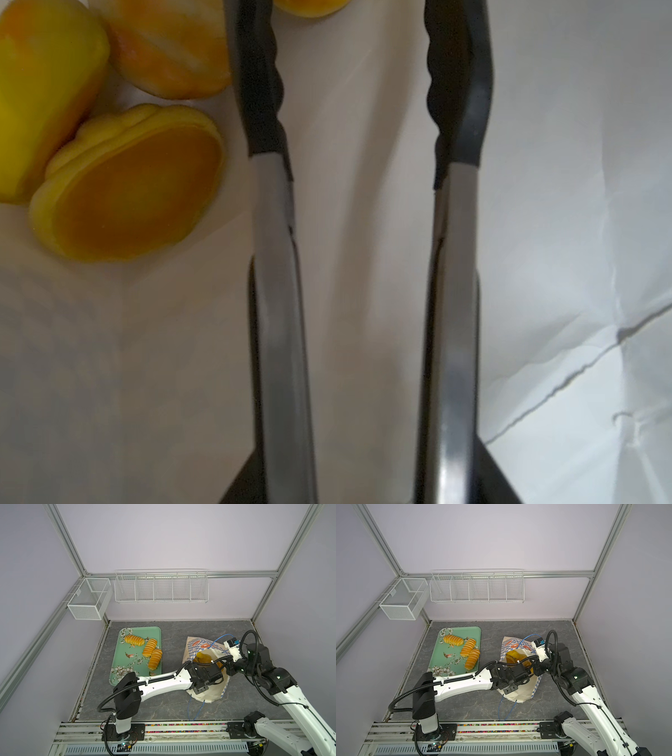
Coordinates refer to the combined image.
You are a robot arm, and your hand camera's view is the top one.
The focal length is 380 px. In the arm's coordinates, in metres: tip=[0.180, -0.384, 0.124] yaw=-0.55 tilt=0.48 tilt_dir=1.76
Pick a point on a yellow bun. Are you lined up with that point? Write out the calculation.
Yellow bun: at (29, 92)
Spot straight below the gripper: (428, 315)
Gap right in the picture: about -0.182 m
Gap up in the picture: about 0.105 m
Picture right, in the arm's axes = (cos(yaw), sin(yaw)) = (cos(-0.55), sin(-0.55)) = (0.853, -0.523)
Picture up, in the arm's axes = (-sin(yaw), cos(yaw)) = (0.523, 0.853)
Move = gap right * picture right + gap up * picture up = -0.182 * (0.853, -0.523) + 0.105 * (0.523, 0.853) = (-0.100, 0.185) m
Target = tip + move = (0.180, -0.384) + (-0.100, 0.185) = (0.080, -0.199) m
Length of the move = sqrt((-0.100)^2 + 0.185^2) = 0.210 m
Lined up (within 0.02 m)? 0.210 >= 0.02, so no
